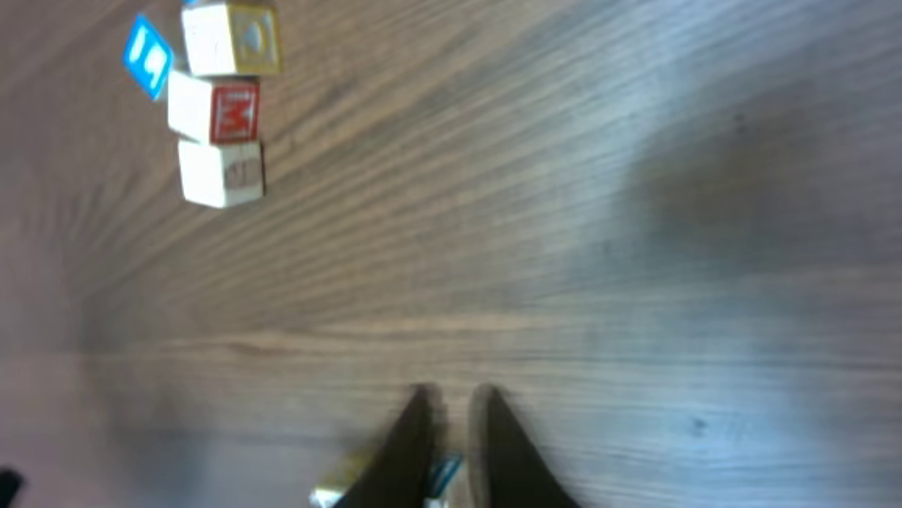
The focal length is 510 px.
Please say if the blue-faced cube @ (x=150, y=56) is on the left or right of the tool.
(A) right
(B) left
B

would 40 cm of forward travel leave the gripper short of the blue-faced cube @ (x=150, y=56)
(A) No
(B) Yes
A

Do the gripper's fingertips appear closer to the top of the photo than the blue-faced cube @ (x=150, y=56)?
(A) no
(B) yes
A

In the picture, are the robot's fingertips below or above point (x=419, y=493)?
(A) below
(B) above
B

